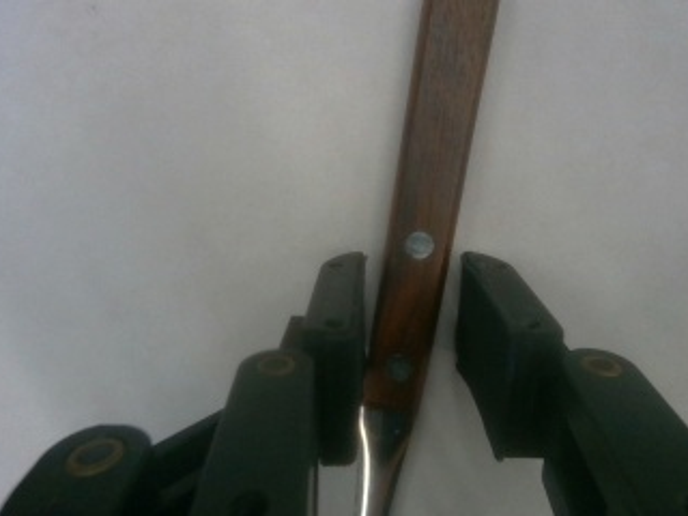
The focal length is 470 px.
Question: I wonder if the spot at pixel (9, 299) is further away from the camera than the handle seen at (433, 194).
1. No
2. Yes
Answer: 2

Question: Would the spot at pixel (555, 467) be farther from the viewpoint than the spot at pixel (181, 282)?
1. No
2. Yes
Answer: 1

Question: How much more remote from the camera is the spot at pixel (106, 327) than the spot at pixel (579, 381)?
1. 57 millimeters
2. 107 millimeters
Answer: 1

Question: What's the straight distance from the spot at pixel (555, 467) over to the handle seen at (433, 194)?
1. 221 millimeters
2. 102 millimeters
3. 47 millimeters
4. 22 millimeters
Answer: 3

